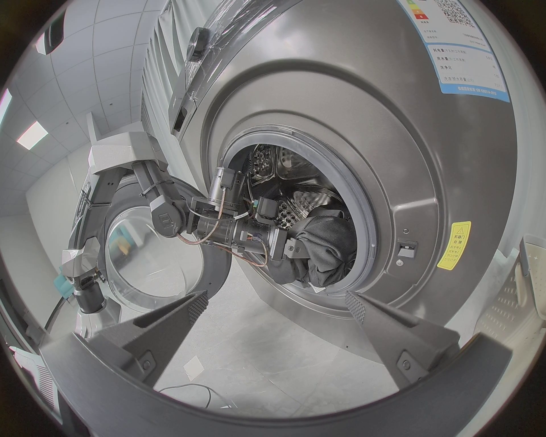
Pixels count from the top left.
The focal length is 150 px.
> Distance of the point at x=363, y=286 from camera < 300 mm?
yes
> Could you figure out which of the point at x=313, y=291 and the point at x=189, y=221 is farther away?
the point at x=313, y=291
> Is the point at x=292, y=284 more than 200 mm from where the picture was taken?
yes
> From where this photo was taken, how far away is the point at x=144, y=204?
302 mm
